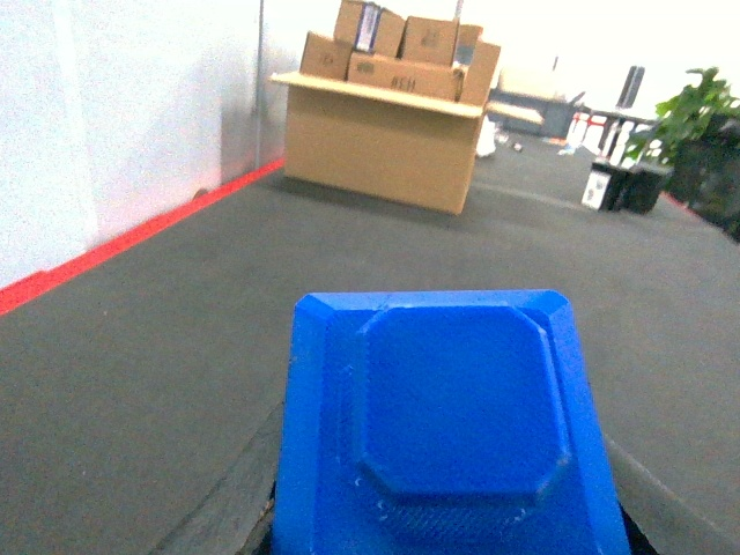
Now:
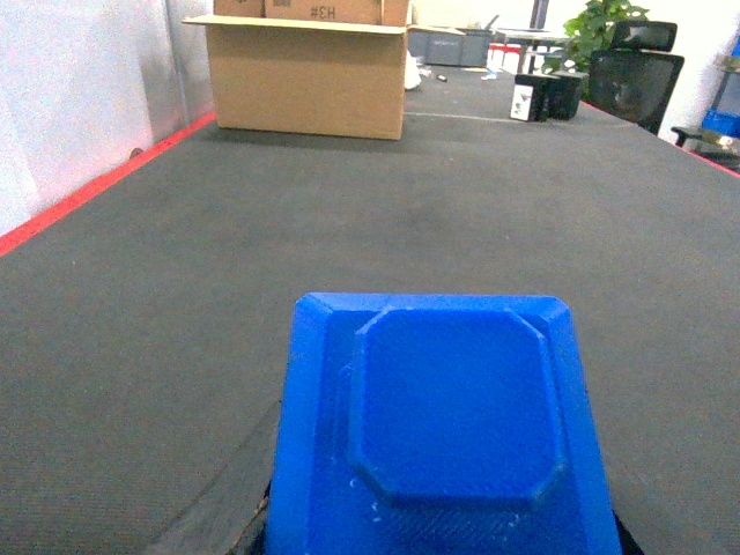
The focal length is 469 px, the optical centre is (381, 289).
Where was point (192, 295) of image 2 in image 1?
[207, 369]
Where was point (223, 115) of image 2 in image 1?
[291, 167]
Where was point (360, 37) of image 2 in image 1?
[436, 111]
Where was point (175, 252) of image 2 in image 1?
[205, 314]
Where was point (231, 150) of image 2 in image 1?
[291, 203]
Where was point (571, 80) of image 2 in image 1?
[652, 175]
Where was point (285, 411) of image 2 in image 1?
on the gripper
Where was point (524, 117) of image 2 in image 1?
[596, 205]
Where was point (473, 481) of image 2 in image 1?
on the gripper
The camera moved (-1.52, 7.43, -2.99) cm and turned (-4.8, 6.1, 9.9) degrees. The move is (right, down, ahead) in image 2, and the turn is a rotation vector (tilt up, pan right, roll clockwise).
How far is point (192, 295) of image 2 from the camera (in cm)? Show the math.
In image 1: (207, 369)
Lens distortion: small
With the camera's turn undone = (207, 369) rotated by (4.8, -6.1, -9.9) degrees = (165, 366)
Parallax in y = 366 - 295 = 71 px
Pixels from centre = 366 - 289 = 77 px
Depth = (focal length · move down - pixels from centre · move ahead) / parallax = (469 · 7.43 - 77 · (-2.99)) / 71 = (3484.67 - (-230.23)) / 71 = 3714.9 / 71 = 52.3 cm
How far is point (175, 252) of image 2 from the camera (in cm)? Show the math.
In image 1: (205, 314)
Lens distortion: small
With the camera's turn undone = (205, 314) rotated by (4.8, -6.1, -9.9) degrees = (150, 311)
Parallax in y = 311 - 252 = 59 px
Pixels from centre = 311 - 289 = 22 px
Depth = (focal length · move down - pixels from centre · move ahead) / parallax = (469 · 7.43 - 22 · (-2.99)) / 59 = (3484.67 - (-65.78)) / 59 = 3550.45 / 59 = 60.2 cm
